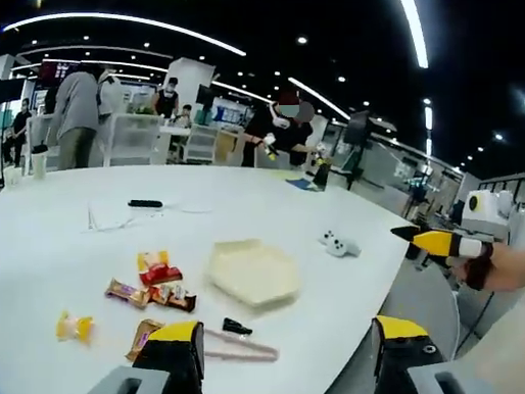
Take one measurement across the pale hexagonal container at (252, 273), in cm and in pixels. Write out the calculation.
Physical size ≈ 20.4 cm
Opposite edges: (211, 254), (297, 291)
Size in pixels = √((297 - 211)² + (291 - 254)²) = 94 px
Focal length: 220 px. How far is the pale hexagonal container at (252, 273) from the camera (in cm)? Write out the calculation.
Depth = focal length × physical size / size in pixels = 220 × 20.4 / 94 = 47.7 cm
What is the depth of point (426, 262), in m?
2.512
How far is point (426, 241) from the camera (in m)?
0.214
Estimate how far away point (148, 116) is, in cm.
131.7
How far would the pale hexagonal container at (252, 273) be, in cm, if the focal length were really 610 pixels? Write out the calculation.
Depth = focal length × physical size / size in pixels = 610 × 20.4 / 94 = 132.4 cm
